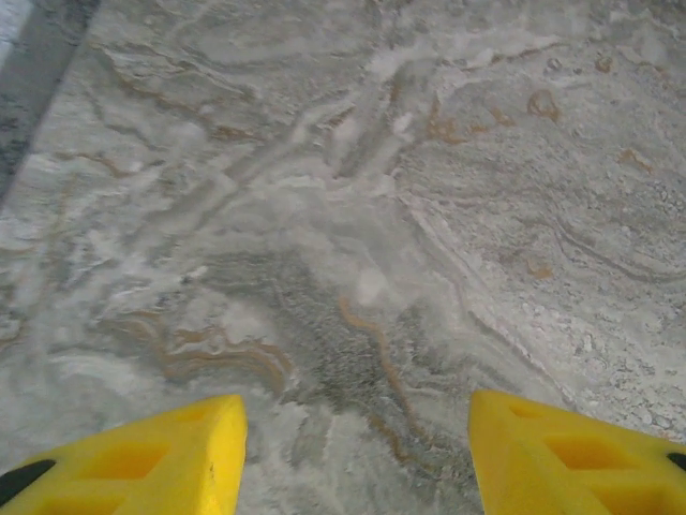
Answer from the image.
If you measured from the camera, would point (351, 72) or point (423, 402) be closer? Answer: Point (423, 402) is closest.
How far into the scene is point (75, 424), counting from the camera? Answer: Looks like 16.6 cm.
What is the depth value of point (397, 324)? Answer: It's about 16.3 cm away.
Depth of point (448, 366) from the viewer? Answer: 15.6 cm, roughly.
What depth would a depth sensor at the camera report for point (628, 190)? Answer: The depth is 16.8 cm.
